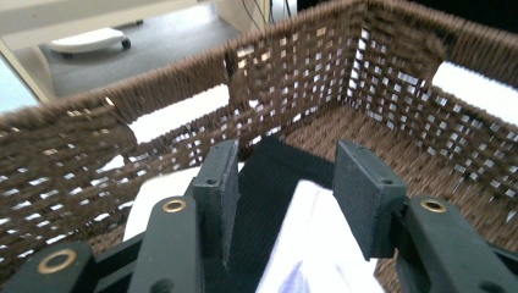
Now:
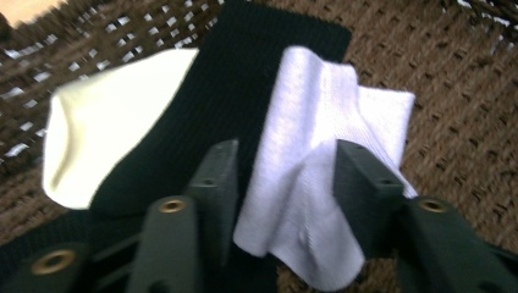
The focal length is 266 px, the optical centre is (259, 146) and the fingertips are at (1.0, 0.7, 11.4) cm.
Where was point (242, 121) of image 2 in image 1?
[265, 220]
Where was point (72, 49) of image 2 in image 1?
[164, 158]
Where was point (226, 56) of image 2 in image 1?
[260, 174]
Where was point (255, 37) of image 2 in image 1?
[281, 164]
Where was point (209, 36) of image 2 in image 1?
[251, 158]
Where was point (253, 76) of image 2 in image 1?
[276, 190]
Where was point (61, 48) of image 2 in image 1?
[158, 157]
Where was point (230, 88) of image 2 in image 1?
[260, 196]
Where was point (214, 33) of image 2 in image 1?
[254, 157]
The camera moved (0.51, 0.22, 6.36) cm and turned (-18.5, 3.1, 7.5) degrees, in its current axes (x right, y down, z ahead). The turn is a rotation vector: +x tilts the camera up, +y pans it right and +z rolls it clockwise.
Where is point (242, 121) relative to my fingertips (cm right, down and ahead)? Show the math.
Match in image 1: (265, 220)
Lens distortion: small, but there's too little parallax to triangulate reliably
Depth ≈ 12.6 cm
Right of the camera = (x - centre x) · depth / focal length = (242 - 259) · 12.6 / 266 = -0.8 cm
Down from the camera = (y - centre y) · depth / focal length = (121 - 146) · 12.6 / 266 = -1.2 cm
Offset = (right, down, depth) - fingertips = (-0.8, -1.2, 12.6) - (1.0, 0.7, 11.4) = (-1.8, -1.9, 1.2) cm
Between the fingers? no
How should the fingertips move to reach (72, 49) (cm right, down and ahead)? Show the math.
Match in image 1: (164, 158)
Lens distortion: small
With the camera's turn undone = (164, 158) rotated by (18.5, -3.1, -7.5) degrees = (141, 84)
Parallax in x = 141 - 72 = 69 px
Pixels from centre = 141 - 259 = -118 px
Depth = (focal length · move right - pixels from centre · move ahead) / parallax = (266 · 0.51 - (-118) · 6.36) / 69 = (135.66 - (-750.48)) / 69 = 886.14 / 69 = 12.8 cm
Right of the camera = (x - centre x) · depth / focal length = (72 - 259) · 12.8 / 266 = -9.0 cm
Down from the camera = (y - centre y) · depth / focal length = (49 - 146) · 12.8 / 266 = -4.7 cm
Offset = (right, down, depth) - fingertips = (-9.0, -4.7, 12.8) - (1.0, 0.7, 11.4) = (-10.0, -5.4, 1.4) cm
Between the fingers? no
